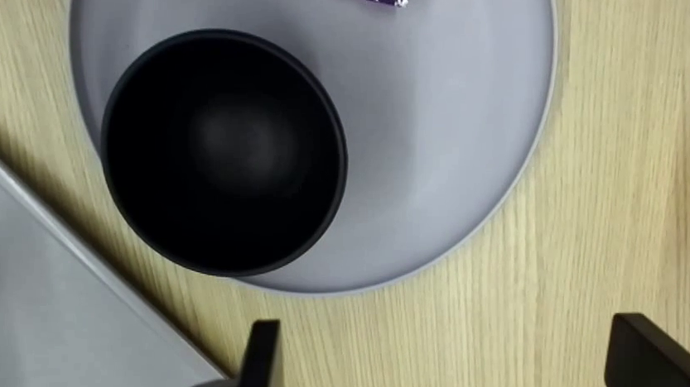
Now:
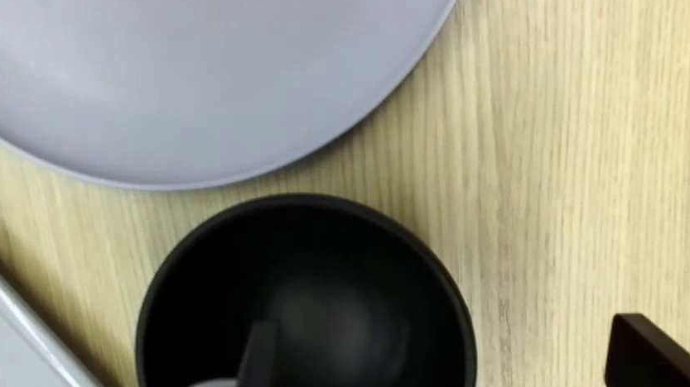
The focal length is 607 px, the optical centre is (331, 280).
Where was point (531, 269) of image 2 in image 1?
[556, 331]
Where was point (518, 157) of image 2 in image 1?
[551, 263]
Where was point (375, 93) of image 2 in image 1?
[458, 226]
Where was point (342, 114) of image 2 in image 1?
[435, 239]
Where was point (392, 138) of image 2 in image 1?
[467, 252]
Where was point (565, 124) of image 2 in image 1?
[583, 243]
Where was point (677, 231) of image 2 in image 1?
[651, 307]
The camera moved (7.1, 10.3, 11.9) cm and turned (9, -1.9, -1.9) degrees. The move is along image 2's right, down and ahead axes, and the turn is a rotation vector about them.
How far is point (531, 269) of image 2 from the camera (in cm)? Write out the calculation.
Same point in image 1: (556, 331)
Lens distortion: small
Without the rotation = (556, 331) rotated by (-9, 1.9, 1.9) degrees = (582, 439)
Parallax in y = 439 - 269 = 170 px
Pixels from centre = 439 - 280 = 159 px
Depth = (focal length * move down - pixels from centre * move ahead) / parallax = (607 * 10.3 - 159 * 11.9) / 170 = (6252.1 - 1892.1) / 170 = 4360 / 170 = 25.6 cm
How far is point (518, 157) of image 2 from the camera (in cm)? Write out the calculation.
Same point in image 1: (551, 263)
Lens distortion: small
Without the rotation = (551, 263) rotated by (-9, 1.9, 1.9) degrees = (575, 367)
Parallax in y = 367 - 157 = 210 px
Pixels from centre = 367 - 280 = 87 px
Depth = (focal length * move down - pixels from centre * move ahead) / parallax = (607 * 10.3 - 87 * 11.9) / 210 = (6252.1 - 1035.3) / 210 = 5216.8 / 210 = 24.8 cm
